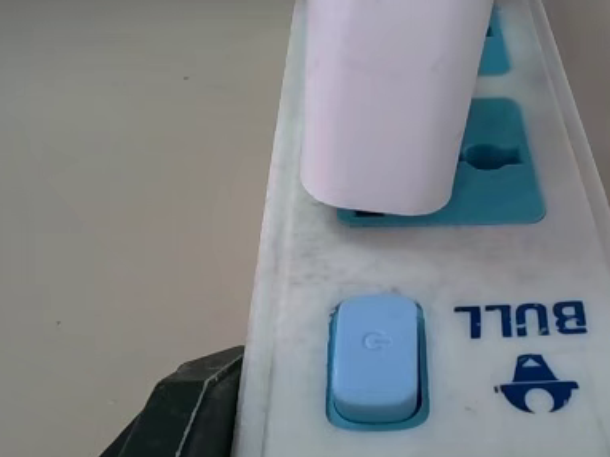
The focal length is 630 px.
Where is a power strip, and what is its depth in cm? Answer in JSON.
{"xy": [454, 347], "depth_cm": 8.4}
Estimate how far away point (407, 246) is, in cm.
9.3
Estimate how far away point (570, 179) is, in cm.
10.3
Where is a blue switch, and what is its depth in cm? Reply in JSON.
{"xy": [374, 353], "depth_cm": 8.0}
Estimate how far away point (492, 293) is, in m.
0.089
